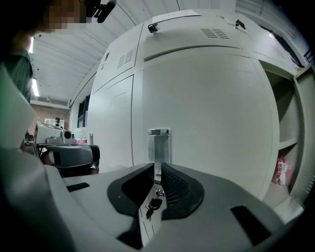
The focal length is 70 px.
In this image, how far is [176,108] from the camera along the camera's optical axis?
0.119 m

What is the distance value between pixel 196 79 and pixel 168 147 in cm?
12.6

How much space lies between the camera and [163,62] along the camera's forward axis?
133 mm

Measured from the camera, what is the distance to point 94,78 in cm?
28.3

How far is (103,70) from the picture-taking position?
0.810 feet

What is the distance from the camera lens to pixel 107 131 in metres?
0.189

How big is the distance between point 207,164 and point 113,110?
0.239 metres

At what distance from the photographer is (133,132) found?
151mm

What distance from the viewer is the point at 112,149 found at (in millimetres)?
177

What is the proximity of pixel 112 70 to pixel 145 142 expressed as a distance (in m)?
0.279

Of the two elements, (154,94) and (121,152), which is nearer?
(154,94)

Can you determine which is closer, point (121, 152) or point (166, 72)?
point (166, 72)

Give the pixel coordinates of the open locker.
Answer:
[290,143]

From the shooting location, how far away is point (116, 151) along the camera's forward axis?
17.2cm

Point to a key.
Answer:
[153,202]

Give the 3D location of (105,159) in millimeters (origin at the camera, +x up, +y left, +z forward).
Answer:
(-102, 162, 192)

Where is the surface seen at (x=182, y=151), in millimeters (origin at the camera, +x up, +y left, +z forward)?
(-40, -40, 112)

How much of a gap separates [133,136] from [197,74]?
0.170 metres

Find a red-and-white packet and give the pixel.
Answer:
(281, 172)

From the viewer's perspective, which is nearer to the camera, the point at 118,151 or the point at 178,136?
the point at 178,136
